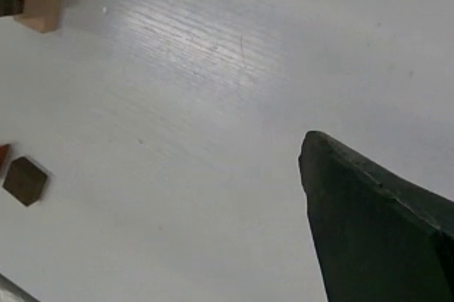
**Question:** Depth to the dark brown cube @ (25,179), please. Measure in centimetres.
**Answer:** The depth is 46.7 centimetres.

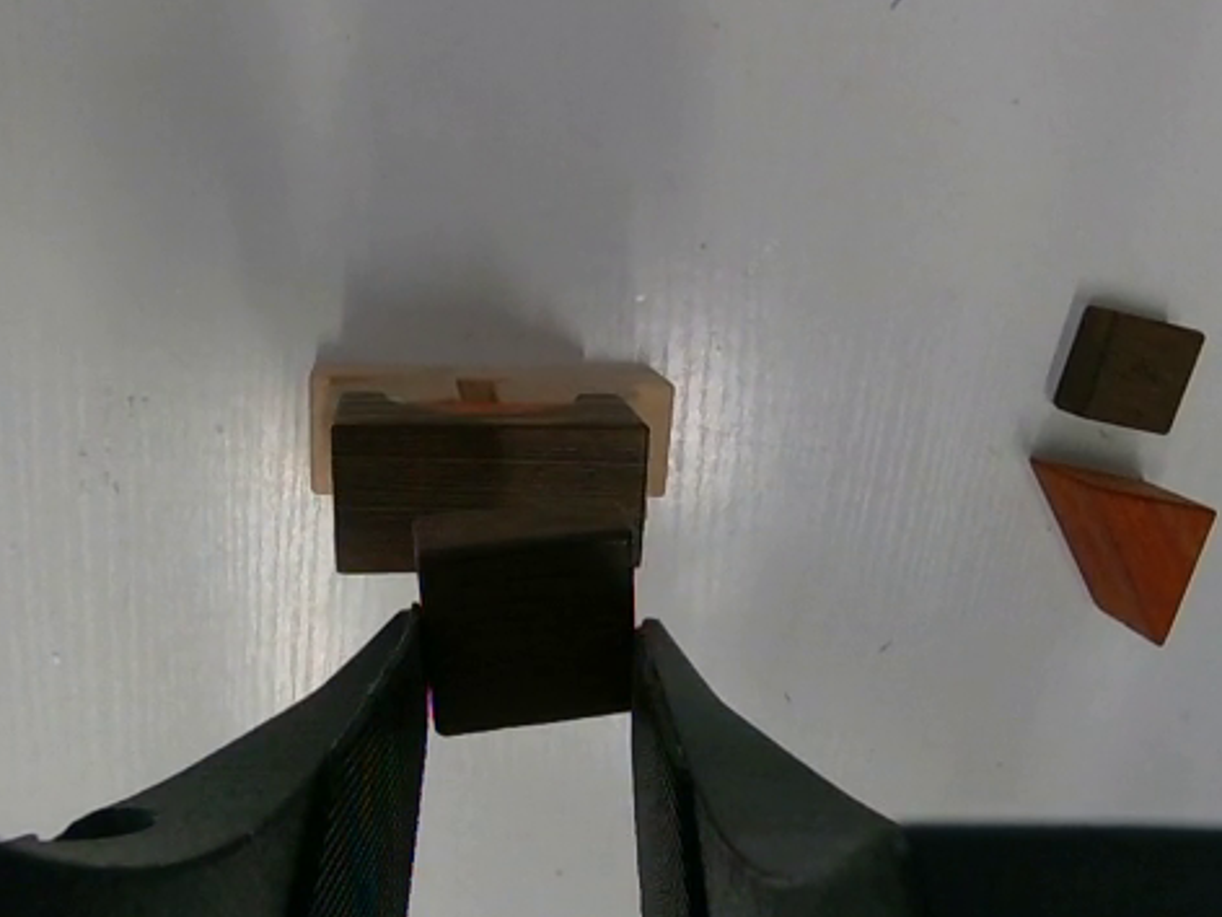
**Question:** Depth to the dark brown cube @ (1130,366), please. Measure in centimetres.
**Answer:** The depth is 27.4 centimetres.

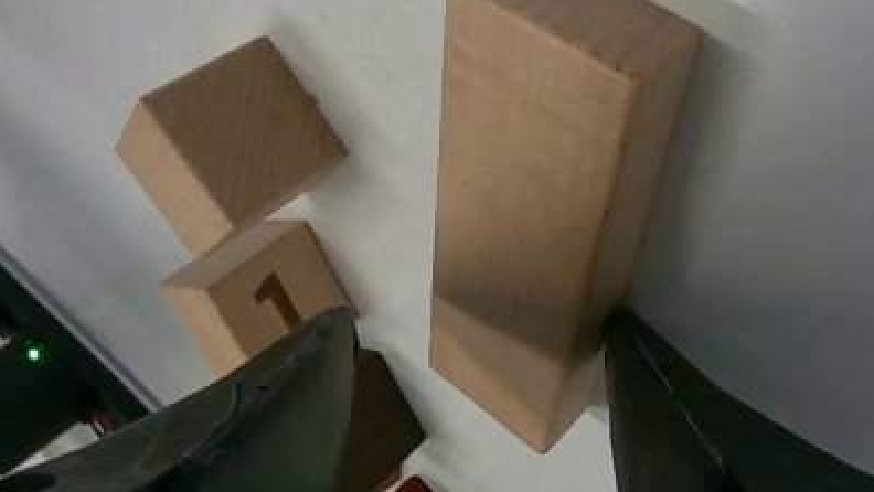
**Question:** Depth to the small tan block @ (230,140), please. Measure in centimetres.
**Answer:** The depth is 16.4 centimetres.

